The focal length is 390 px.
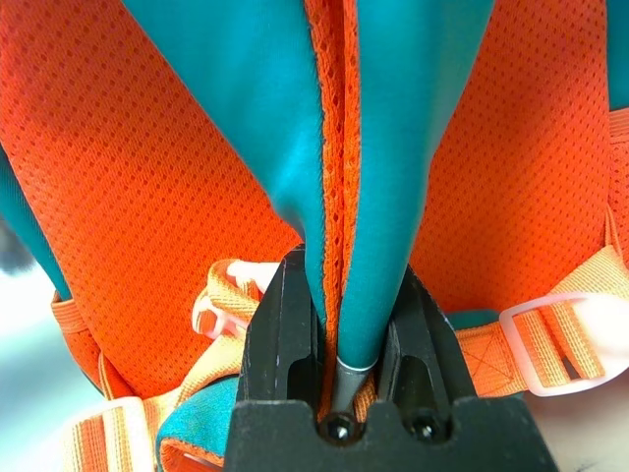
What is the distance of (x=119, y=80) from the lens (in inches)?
4.31

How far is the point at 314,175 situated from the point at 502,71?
8.3 centimetres

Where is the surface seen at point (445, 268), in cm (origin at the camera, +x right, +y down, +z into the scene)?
(5.0, 1.2, 14.1)

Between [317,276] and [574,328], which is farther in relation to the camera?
[574,328]

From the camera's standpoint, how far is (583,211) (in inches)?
5.56

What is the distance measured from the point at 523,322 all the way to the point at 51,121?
0.548 feet

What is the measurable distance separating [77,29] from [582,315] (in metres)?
0.180

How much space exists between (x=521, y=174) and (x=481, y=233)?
0.079ft

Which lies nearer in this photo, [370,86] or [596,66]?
[370,86]

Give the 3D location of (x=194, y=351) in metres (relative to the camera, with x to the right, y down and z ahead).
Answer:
(-0.042, 0.042, 0.143)

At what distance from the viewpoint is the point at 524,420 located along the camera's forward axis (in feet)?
0.200

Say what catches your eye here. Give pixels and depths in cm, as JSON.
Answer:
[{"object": "teal shoulder strap", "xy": [393, 147], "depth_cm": 6.7}]

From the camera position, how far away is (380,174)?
0.069 meters

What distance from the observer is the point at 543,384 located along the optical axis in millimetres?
129

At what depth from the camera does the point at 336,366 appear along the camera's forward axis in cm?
8.8

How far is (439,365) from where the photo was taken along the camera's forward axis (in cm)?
7.4

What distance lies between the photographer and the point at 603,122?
0.134m
